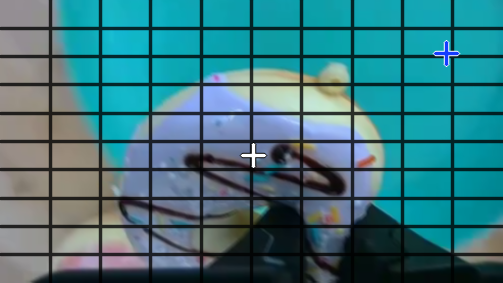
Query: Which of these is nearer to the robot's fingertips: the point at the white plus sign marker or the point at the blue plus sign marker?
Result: point at the white plus sign marker
